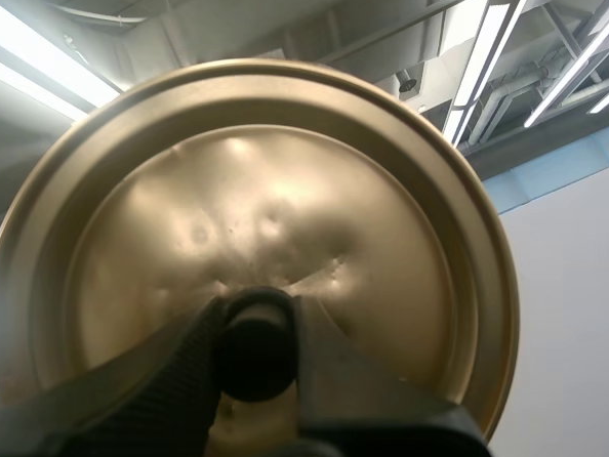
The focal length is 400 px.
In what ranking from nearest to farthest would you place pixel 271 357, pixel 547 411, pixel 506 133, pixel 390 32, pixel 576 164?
pixel 271 357
pixel 547 411
pixel 390 32
pixel 576 164
pixel 506 133

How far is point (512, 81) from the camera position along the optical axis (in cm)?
417.5

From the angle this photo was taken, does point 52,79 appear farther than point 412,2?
No

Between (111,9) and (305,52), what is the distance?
2.955ft

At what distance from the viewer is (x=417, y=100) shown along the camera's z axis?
3.748 metres

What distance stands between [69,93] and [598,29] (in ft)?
12.702

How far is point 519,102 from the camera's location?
4727mm

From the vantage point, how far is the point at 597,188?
43.2 centimetres

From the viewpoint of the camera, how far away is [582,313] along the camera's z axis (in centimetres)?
42.0

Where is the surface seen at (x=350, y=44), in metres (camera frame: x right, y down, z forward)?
(0.235, -0.949, 2.030)

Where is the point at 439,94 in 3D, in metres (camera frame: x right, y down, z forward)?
(1.273, -1.265, 3.724)

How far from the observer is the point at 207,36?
1.852 m

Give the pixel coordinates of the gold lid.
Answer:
[249, 235]

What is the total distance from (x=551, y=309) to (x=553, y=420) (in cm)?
11.4

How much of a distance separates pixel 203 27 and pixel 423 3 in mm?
1063

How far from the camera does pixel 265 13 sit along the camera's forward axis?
180.1cm

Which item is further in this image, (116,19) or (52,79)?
(116,19)

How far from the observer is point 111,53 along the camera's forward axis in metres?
1.868
